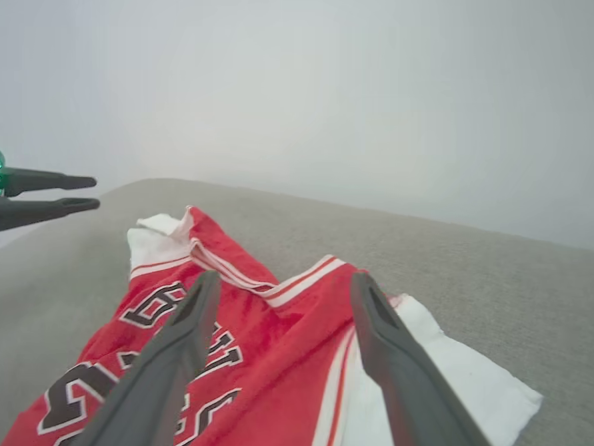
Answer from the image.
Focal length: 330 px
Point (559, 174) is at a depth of 0.420 metres.
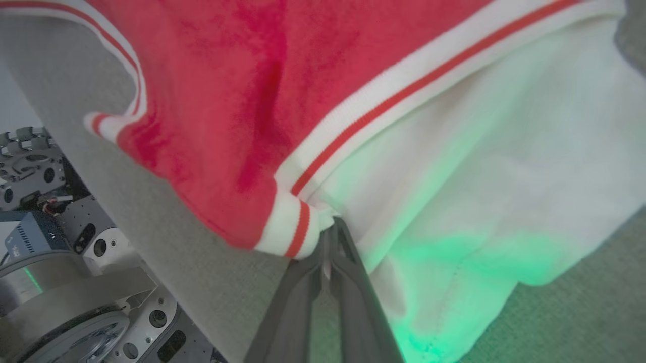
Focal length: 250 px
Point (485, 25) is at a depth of 0.070 metres.
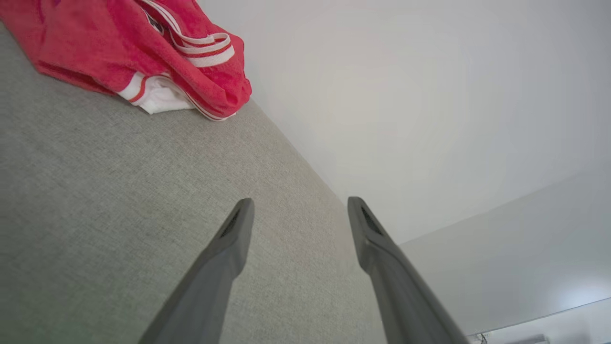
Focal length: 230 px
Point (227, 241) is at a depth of 0.080 metres.
